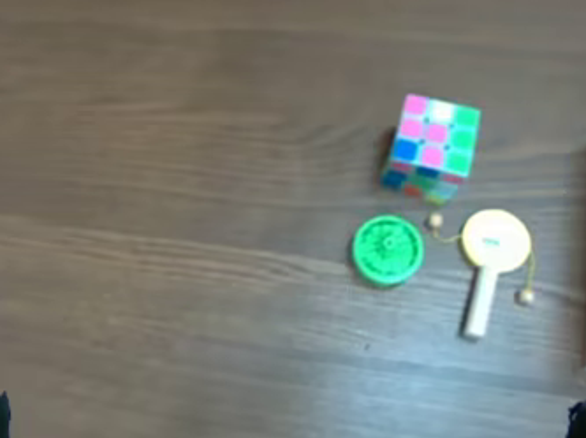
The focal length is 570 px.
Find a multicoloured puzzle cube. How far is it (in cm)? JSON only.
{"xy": [426, 169], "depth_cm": 41.2}
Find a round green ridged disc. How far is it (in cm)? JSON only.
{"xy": [388, 248], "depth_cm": 42.4}
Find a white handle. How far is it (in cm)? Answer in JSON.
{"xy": [483, 294], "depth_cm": 42.1}
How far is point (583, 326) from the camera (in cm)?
42.3
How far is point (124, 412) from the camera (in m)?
0.416
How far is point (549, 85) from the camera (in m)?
0.491
